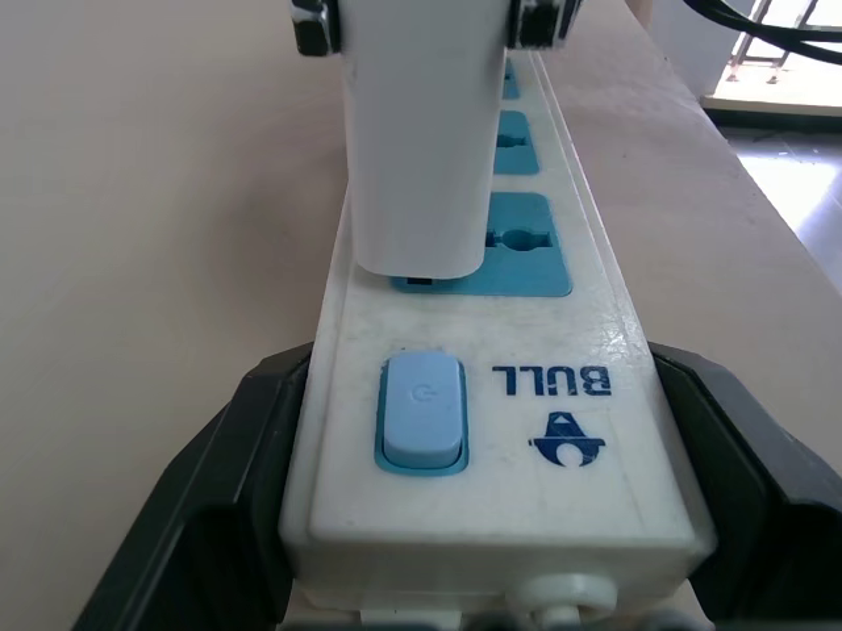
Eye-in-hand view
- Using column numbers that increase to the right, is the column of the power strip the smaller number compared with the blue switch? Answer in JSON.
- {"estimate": "no"}
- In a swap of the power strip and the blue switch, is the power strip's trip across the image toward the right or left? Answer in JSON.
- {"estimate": "left"}
